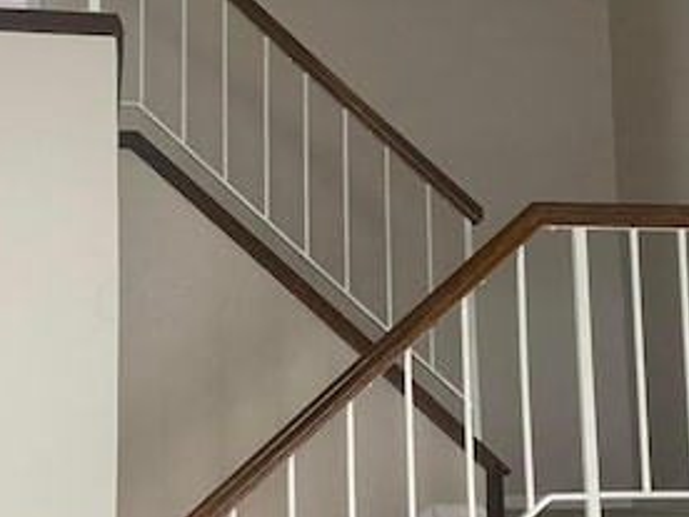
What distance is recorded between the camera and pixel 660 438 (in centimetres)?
482

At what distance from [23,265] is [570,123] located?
11.0ft

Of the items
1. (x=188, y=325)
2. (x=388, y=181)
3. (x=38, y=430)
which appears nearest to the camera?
(x=38, y=430)

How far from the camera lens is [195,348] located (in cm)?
372

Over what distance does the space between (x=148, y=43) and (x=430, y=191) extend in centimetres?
134

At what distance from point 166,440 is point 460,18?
8.22ft

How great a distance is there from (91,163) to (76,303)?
314 mm

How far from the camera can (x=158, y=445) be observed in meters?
3.72

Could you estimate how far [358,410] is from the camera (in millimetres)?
3712

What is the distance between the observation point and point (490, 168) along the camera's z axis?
17.0ft

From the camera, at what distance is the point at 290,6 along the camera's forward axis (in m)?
5.09

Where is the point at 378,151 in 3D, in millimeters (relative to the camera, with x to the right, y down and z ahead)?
(139, -458, 4991)

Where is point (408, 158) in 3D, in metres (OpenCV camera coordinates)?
(0.22, -0.36, 4.17)

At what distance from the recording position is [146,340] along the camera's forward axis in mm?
3688

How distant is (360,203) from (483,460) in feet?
4.78

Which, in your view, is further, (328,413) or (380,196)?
(380,196)

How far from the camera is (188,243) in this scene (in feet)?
12.3

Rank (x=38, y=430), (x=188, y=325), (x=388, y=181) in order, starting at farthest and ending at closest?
(x=388, y=181), (x=188, y=325), (x=38, y=430)

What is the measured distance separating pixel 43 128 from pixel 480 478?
217cm

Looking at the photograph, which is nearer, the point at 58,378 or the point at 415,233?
the point at 58,378

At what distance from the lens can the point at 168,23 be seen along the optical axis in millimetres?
4898

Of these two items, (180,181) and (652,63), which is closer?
(180,181)

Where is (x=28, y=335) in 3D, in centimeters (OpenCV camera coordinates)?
(-68, 17, 244)
